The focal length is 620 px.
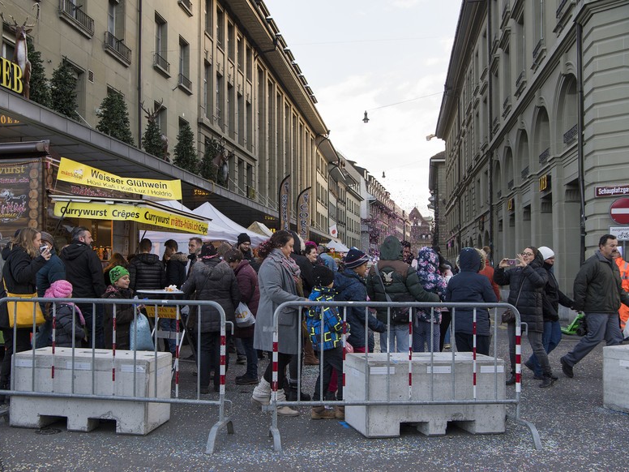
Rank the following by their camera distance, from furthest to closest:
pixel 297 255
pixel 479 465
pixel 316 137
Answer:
pixel 316 137
pixel 297 255
pixel 479 465

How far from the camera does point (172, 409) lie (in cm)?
635

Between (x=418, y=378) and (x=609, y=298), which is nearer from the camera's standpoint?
(x=418, y=378)

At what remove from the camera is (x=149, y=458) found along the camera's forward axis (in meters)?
4.77

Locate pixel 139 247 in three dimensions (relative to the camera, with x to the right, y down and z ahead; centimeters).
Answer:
(-294, 20, 1029)

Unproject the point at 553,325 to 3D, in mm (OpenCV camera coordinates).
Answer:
(3231, 1213, 8400)

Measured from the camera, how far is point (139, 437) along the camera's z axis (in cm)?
533

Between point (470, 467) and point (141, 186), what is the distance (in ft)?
25.8

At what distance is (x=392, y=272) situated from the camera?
7.14 meters

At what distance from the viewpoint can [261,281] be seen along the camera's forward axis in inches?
247

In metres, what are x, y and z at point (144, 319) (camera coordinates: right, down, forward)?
(-1.94, 0.95, 6.98)

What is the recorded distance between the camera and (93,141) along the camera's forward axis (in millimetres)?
12455

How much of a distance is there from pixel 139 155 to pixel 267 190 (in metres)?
22.6

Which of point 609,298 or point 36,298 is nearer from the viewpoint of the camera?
point 36,298

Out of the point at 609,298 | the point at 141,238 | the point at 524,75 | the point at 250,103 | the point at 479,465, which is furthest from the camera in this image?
the point at 250,103

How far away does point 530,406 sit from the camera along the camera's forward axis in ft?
21.8

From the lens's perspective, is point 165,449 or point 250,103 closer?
point 165,449

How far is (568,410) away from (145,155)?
12.0 meters

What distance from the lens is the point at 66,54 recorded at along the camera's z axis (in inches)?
636

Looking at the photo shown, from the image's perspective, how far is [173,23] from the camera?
2335 centimetres

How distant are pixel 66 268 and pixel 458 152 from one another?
45.5 metres

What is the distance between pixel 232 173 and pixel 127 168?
14933mm

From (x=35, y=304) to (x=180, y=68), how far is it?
788 inches
